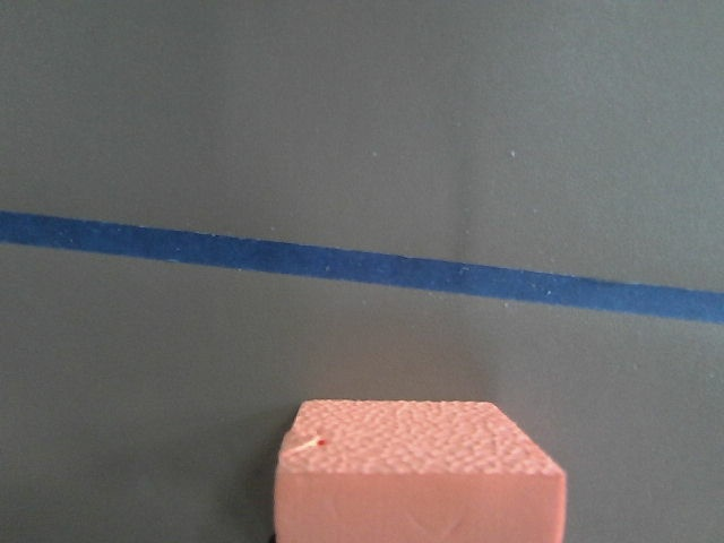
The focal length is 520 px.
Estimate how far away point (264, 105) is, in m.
0.15
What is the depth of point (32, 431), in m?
0.15
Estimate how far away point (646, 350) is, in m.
0.16
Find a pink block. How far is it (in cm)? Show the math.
Position in the image: (373, 472)
Edge pixels: (276, 471), (562, 471)
Size in the image = 562 - 276 = 286 px
True size ≈ 5.7 cm
Distance from the camera = focal length * true size / size in the image = 520 * 5.7 / 286 = 10.4 cm
